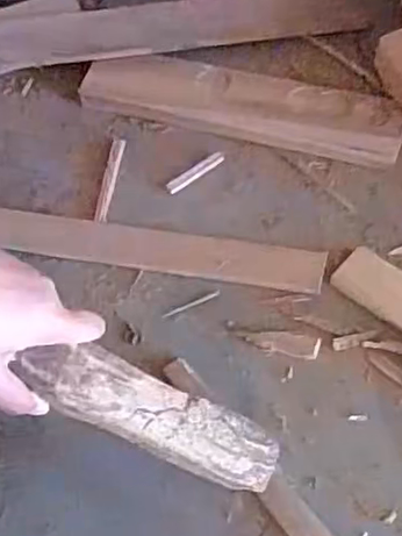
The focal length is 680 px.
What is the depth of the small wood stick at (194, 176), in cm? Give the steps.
Edge pixels: (166, 191), (223, 154)
True size ≈ 6.7 cm
Apparent size = √((223 - 166)² + (191 - 154)²) = 68 px
Distance from the camera = focal length · true size / apparent size = 680 · 6.7 / 68 = 67.0 cm
